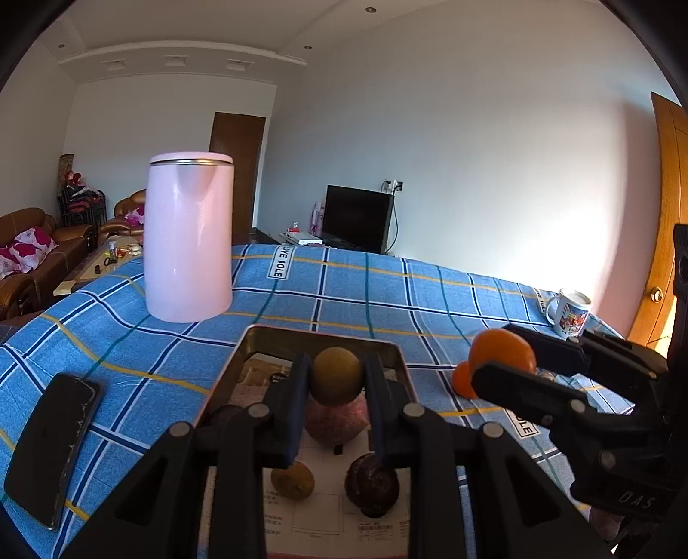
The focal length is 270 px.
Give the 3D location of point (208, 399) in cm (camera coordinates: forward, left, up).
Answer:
(14.9, 8.4, -6.9)

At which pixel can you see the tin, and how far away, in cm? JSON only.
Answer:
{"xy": [389, 344], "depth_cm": 25.1}

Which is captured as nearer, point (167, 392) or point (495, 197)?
point (167, 392)

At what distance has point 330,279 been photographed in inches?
18.09

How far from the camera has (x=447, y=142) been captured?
52.99 inches

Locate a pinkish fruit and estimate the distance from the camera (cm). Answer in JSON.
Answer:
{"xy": [338, 419], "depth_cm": 16.6}

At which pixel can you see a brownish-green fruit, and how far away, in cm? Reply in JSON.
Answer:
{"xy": [336, 376], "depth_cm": 10.7}

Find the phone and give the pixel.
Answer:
(52, 447)

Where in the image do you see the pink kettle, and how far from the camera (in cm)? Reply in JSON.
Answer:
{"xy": [188, 241], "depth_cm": 27.7}

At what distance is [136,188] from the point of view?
2.845m

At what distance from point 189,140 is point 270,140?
1.323 m

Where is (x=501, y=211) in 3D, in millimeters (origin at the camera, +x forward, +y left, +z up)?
(1167, -887, 449)

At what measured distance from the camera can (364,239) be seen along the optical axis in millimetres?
1867

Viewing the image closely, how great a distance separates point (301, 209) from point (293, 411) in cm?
308.3

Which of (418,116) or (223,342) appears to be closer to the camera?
(223,342)

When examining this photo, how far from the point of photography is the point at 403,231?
1781 mm

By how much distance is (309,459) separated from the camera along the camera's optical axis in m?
0.167

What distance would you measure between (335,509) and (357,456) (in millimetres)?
50

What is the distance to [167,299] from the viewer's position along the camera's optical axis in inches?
11.43

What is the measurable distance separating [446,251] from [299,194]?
6.817ft

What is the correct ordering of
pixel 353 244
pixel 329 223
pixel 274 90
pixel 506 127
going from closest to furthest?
pixel 506 127 < pixel 353 244 < pixel 329 223 < pixel 274 90

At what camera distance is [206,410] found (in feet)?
0.475
